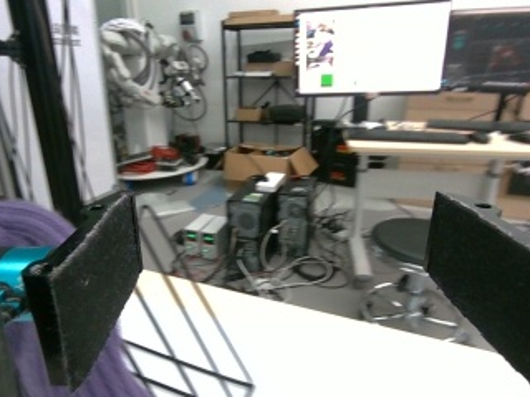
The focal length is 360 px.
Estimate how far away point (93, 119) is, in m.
2.170
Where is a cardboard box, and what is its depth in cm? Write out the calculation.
Pixel: (254, 159)
Edges: (226, 162), (315, 162)
Span in the image = 315 - 226 = 89 px
Actual span ≈ 71.2 cm
Distance = focal length × actual span / span in the image = 360 × 71.2 / 89 = 288.0 cm
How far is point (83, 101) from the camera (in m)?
2.088
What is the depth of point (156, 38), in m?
2.925
